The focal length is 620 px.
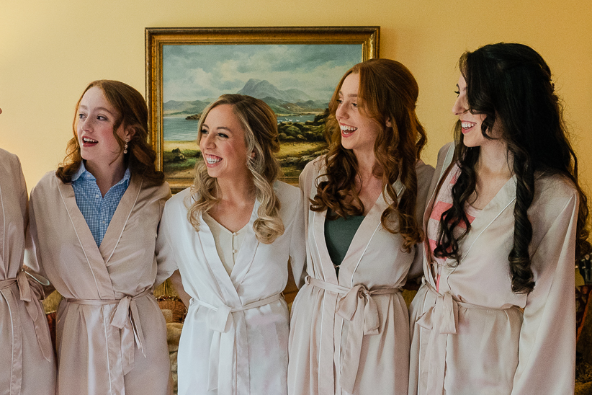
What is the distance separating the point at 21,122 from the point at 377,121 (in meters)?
2.38

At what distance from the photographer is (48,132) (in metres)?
3.39

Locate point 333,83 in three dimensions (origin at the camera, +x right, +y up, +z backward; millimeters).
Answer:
(185, 606, -3446)

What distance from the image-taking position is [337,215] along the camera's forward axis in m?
1.81

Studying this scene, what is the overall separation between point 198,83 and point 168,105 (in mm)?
204

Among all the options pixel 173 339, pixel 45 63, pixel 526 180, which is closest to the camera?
pixel 526 180

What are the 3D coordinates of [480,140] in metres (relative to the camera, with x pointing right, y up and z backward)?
(0.48, 0.14, -1.69)

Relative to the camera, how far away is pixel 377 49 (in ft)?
11.2

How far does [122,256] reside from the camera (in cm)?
178

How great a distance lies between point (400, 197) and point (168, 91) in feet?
6.40

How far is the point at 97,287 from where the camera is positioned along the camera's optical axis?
1749mm

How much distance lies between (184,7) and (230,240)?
2.01 metres

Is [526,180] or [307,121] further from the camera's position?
[307,121]

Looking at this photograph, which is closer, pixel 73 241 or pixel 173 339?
pixel 73 241

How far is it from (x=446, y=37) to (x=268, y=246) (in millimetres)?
2171

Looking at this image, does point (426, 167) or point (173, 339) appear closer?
point (426, 167)

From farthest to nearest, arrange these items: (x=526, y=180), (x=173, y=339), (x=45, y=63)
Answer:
(x=45, y=63) → (x=173, y=339) → (x=526, y=180)

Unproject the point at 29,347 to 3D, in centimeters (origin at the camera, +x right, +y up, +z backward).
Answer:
(-76, -43, -169)

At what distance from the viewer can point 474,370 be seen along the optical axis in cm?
170

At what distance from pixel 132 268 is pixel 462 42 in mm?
2421

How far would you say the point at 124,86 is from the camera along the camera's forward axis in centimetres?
179

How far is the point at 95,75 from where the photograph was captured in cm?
340

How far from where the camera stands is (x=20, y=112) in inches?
132
